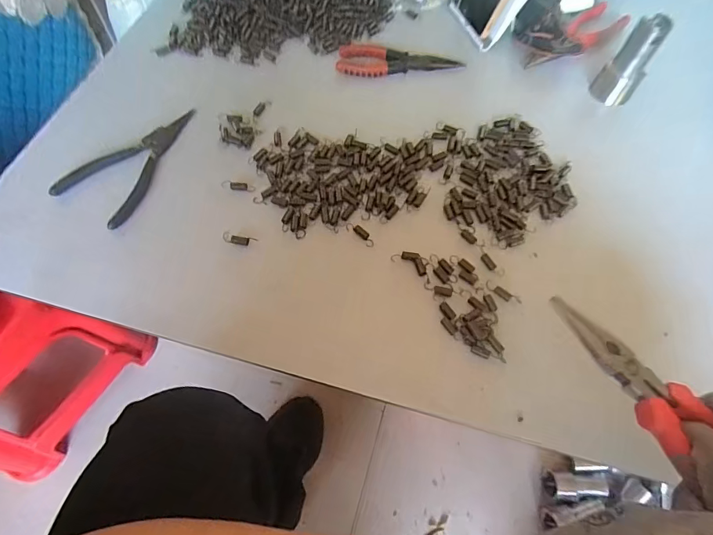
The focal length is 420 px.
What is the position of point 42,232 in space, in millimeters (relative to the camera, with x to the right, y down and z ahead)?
(-299, -33, 400)

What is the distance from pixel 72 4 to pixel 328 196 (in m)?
0.674

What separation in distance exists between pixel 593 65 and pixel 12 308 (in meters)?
0.820

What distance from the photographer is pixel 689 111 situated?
505 mm

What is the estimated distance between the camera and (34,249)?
0.392 meters

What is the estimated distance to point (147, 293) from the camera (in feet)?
1.323

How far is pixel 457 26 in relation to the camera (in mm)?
573

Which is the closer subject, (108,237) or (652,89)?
(108,237)

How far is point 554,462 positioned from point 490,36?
68.2cm

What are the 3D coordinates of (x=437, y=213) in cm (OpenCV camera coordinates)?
(8.5, -5.6, 43.8)

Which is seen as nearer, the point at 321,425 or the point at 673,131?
the point at 673,131

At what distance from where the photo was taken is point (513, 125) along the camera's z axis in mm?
495

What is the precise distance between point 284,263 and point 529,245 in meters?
0.247

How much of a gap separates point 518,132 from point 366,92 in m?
0.185

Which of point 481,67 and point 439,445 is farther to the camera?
point 439,445

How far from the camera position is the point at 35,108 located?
0.752 m

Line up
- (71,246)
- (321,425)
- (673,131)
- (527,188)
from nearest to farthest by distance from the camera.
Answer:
(71,246), (527,188), (673,131), (321,425)

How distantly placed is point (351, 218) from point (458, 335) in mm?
157

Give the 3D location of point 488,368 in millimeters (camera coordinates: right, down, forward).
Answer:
(116, 89, 369)

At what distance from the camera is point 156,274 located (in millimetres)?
408

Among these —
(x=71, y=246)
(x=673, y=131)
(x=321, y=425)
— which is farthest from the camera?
(x=321, y=425)

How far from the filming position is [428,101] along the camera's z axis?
503 mm

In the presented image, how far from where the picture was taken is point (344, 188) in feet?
1.467
